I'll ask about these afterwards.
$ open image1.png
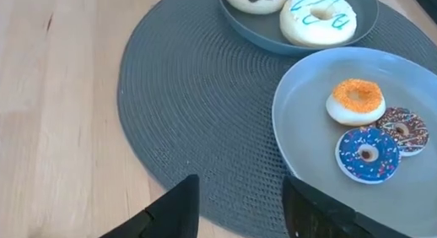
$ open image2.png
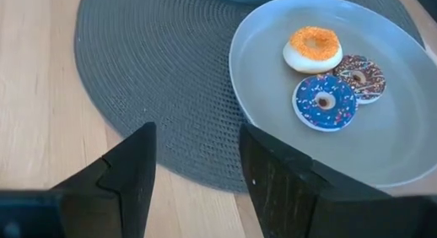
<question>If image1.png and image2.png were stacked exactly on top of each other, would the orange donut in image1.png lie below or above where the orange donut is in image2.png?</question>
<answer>below</answer>
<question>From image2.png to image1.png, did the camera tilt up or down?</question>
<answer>up</answer>
